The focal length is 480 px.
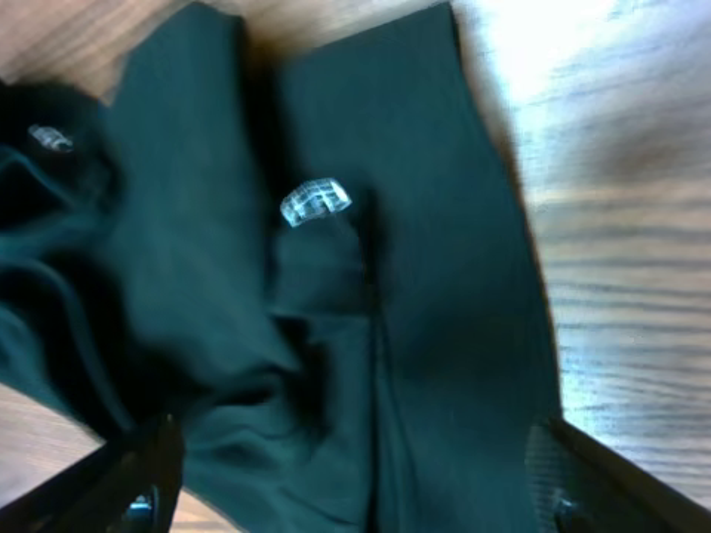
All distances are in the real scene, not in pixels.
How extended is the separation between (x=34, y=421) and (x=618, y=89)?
1.189ft

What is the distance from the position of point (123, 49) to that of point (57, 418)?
0.754 ft

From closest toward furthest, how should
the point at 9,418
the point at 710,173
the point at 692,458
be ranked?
1. the point at 710,173
2. the point at 692,458
3. the point at 9,418

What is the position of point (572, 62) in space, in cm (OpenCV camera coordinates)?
(6.0, -5.7, 13.3)

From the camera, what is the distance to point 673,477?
0.159 meters

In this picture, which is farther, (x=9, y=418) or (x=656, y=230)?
(x=9, y=418)

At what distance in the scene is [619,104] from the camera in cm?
13.1

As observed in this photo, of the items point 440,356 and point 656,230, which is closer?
point 656,230

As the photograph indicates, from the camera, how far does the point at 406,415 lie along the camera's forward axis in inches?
6.83

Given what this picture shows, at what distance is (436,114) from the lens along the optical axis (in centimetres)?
14.1

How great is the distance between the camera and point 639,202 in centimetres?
13.7

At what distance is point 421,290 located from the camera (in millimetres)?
159

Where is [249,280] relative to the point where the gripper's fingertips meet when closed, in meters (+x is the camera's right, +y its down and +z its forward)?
(-0.030, -0.030, 0.046)

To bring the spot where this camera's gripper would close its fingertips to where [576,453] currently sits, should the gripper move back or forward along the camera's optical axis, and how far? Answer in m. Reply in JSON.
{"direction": "back", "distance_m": 0.020}

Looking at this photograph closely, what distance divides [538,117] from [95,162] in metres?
0.145

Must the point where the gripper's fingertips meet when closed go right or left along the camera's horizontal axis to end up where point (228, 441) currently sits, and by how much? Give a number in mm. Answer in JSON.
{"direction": "left", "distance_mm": 43}

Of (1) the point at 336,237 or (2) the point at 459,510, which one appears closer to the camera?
(1) the point at 336,237

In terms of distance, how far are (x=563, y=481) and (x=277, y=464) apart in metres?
0.113

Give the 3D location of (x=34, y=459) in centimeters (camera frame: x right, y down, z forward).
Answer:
(-21.8, 13.1, 32.3)

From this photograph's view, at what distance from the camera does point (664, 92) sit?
12.7 centimetres

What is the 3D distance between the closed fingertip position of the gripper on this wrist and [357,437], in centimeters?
8.3

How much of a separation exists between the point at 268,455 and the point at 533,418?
0.092 m

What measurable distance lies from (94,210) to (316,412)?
4.04 inches

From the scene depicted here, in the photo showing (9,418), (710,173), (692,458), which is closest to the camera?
(710,173)

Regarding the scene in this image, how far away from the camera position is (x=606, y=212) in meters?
0.141

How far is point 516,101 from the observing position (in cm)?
14.1

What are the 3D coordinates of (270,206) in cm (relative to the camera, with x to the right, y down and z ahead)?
(-2.5, -1.7, 13.9)
